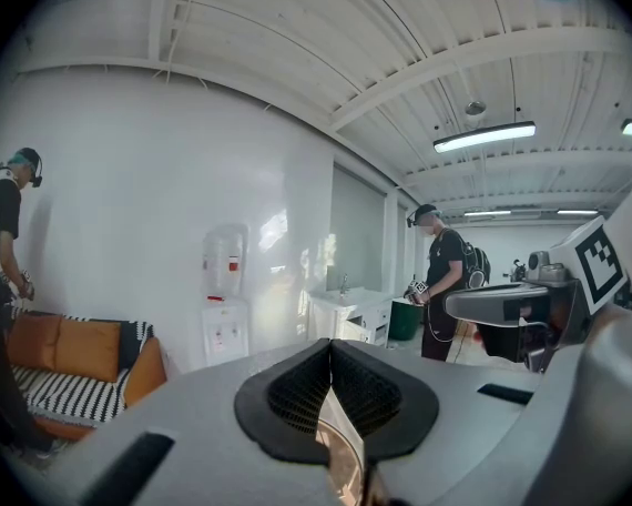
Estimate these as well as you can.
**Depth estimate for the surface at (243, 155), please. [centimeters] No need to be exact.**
133

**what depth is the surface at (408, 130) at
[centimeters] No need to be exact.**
168

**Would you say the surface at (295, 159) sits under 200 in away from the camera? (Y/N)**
Y

